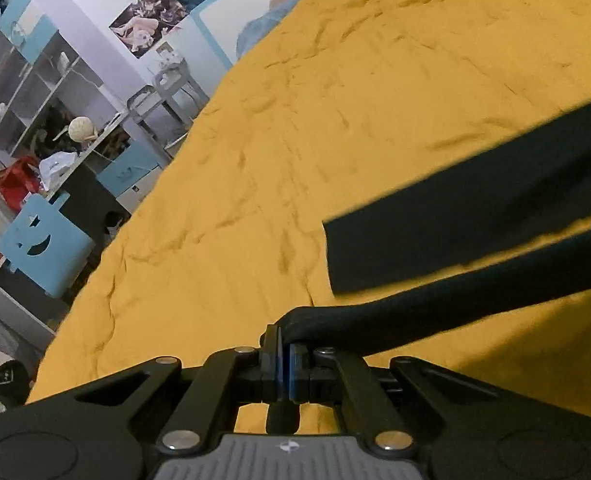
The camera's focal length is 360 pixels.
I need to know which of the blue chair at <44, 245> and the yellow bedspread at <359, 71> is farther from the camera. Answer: blue chair
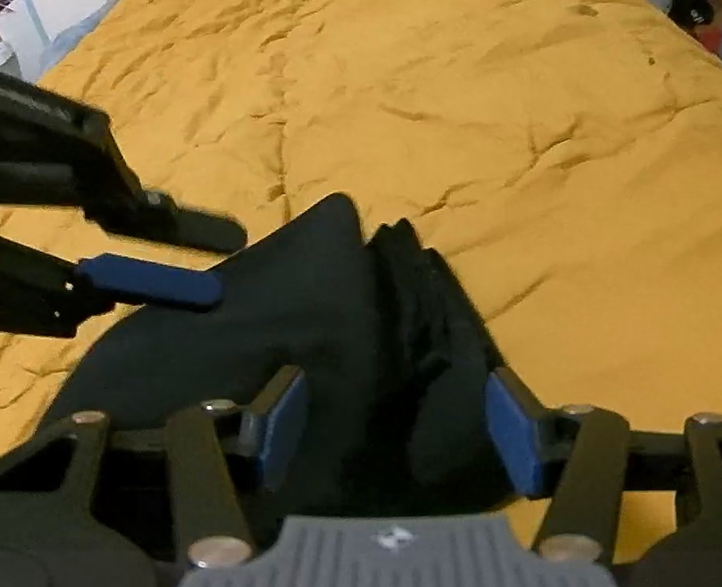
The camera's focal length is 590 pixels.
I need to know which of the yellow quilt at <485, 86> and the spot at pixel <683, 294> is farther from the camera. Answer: yellow quilt at <485, 86>
